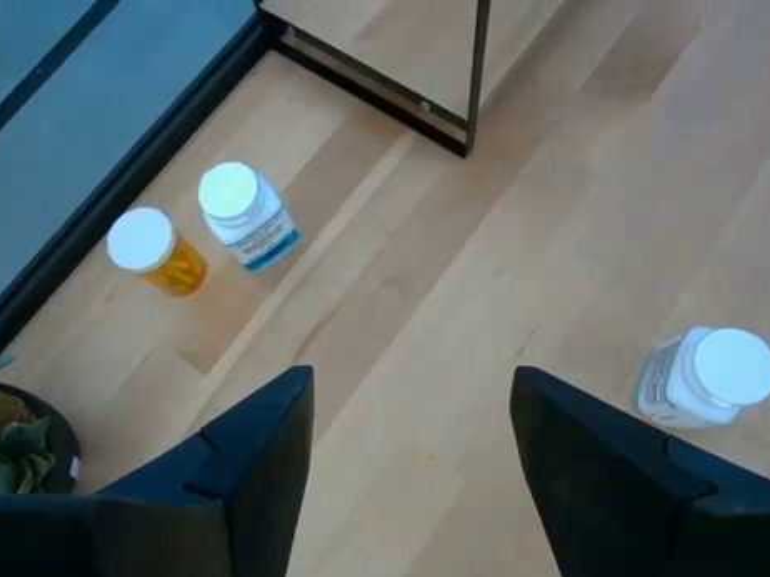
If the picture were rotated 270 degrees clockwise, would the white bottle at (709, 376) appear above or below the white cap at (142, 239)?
above
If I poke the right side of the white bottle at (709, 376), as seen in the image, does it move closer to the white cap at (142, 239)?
yes
